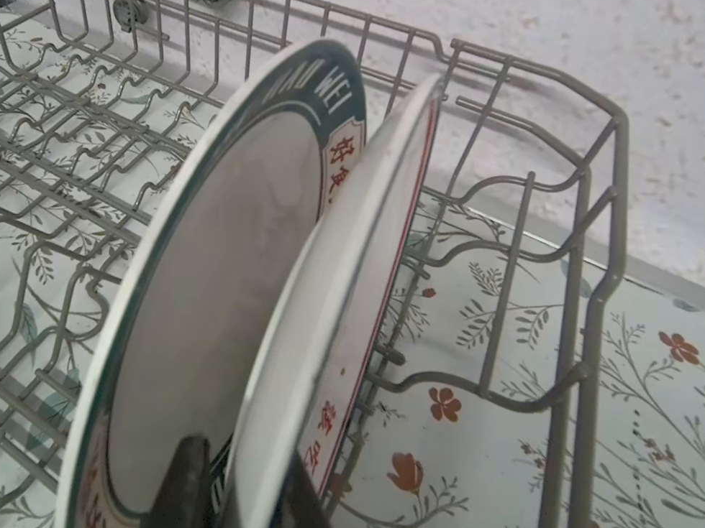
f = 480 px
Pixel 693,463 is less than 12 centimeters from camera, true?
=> No
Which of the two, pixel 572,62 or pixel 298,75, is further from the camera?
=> That would be pixel 572,62.
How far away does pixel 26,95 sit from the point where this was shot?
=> Roughly 33.4 centimeters from the viewpoint.
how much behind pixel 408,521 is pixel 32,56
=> I'd say 12.8 centimeters.
